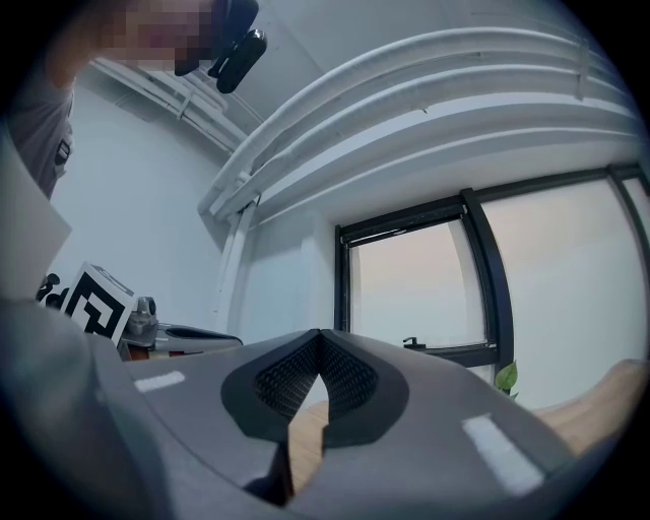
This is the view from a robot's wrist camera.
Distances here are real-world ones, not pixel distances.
distance pixel [299, 304] and pixel [429, 187]
Roughly is fine. Answer: My estimate is 95 cm.
Estimate the depth separation of pixel [358, 161] relative to pixel [429, 187]. Roughly is fine. Answer: Around 13 cm, I think.
Hey, which is nearer the camera, pixel [299, 304] or pixel [204, 212]? Answer: Pixel [299, 304] is the nearer one.
